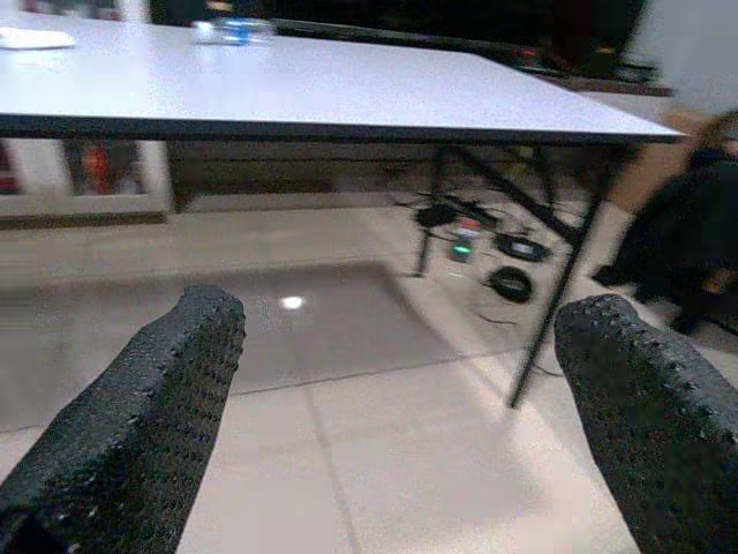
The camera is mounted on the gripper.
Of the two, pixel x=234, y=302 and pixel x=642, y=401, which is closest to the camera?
Pixel x=642, y=401.
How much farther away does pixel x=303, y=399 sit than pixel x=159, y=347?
0.983 meters.
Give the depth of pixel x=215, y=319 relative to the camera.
0.089 meters.
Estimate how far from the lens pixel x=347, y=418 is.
1.028 meters.
